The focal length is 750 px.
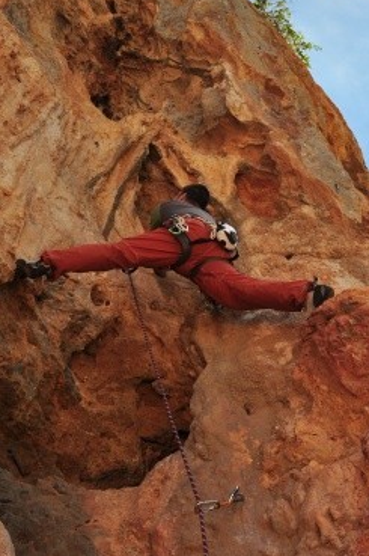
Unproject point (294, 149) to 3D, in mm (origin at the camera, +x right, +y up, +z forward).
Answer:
(1384, 1614, 9401)

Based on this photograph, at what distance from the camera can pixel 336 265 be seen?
8312mm

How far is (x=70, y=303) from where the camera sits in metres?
7.07

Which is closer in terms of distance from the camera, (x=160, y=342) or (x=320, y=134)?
(x=160, y=342)

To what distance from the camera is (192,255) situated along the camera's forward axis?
24.5ft

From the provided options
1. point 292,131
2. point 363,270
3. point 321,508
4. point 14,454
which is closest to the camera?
point 321,508

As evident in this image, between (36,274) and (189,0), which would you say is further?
(189,0)

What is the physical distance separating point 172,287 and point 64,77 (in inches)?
113

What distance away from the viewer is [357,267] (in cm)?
831

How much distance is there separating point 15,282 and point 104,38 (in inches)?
183

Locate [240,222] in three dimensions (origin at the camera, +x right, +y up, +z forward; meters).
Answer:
(0.66, 0.66, 8.85)

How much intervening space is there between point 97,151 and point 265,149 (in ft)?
7.02

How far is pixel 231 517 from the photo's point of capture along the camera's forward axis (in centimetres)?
527

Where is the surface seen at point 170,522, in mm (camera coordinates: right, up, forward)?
(-100, -1745, 5445)

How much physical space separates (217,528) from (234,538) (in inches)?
6.7

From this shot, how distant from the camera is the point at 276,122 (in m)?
9.69

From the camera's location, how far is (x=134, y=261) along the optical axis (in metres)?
7.15

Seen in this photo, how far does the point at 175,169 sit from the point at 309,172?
5.39ft

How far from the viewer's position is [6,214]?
675cm

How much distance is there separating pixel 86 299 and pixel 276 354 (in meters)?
1.98

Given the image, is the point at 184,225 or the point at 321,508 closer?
the point at 321,508

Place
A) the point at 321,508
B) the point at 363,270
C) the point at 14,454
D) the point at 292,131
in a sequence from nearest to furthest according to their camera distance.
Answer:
the point at 321,508 < the point at 14,454 < the point at 363,270 < the point at 292,131

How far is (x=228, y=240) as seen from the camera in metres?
7.49
